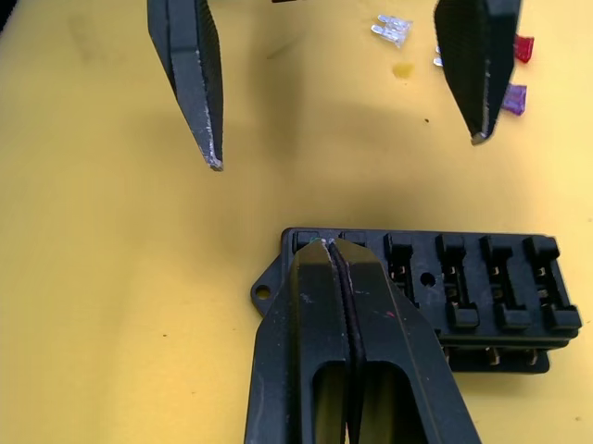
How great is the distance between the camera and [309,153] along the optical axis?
155mm

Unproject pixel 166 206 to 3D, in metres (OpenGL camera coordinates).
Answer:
(-0.048, 0.006, -0.134)

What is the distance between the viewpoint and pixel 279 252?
13.4cm

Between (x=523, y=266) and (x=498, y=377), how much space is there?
0.041m

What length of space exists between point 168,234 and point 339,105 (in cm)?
9.5

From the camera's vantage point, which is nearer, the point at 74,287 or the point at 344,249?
the point at 344,249

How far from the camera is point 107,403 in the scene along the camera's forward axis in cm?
10.7

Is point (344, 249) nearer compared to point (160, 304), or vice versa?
point (344, 249)

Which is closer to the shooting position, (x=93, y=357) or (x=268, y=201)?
(x=93, y=357)

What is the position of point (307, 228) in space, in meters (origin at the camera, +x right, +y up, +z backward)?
(0.003, -0.003, -0.133)

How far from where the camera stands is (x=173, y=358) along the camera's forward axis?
115 millimetres

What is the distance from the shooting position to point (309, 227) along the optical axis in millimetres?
141

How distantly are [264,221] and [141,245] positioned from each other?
0.044 m

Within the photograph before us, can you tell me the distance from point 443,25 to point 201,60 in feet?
0.265

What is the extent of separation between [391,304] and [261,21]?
6.58 inches

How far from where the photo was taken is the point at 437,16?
124mm

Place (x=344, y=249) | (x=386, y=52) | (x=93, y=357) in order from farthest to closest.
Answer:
1. (x=386, y=52)
2. (x=93, y=357)
3. (x=344, y=249)

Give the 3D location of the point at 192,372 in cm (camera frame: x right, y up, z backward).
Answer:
(-3.3, -4.7, -11.4)

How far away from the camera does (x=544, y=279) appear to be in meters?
0.120

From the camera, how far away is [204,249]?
13.0 centimetres

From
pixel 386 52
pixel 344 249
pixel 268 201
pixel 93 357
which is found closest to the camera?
pixel 344 249

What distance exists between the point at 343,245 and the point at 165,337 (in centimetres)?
6.7

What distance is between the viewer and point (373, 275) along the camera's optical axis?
0.238 ft
